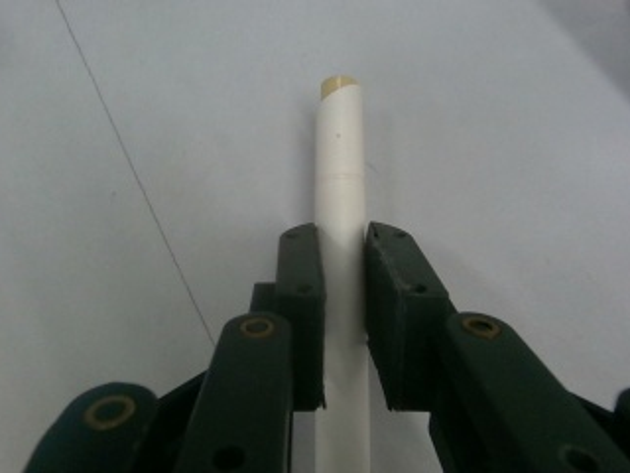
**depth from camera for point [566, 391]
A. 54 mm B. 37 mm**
A

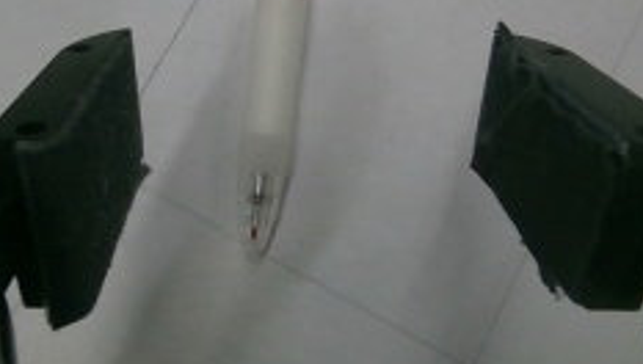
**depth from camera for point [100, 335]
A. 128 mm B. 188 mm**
A

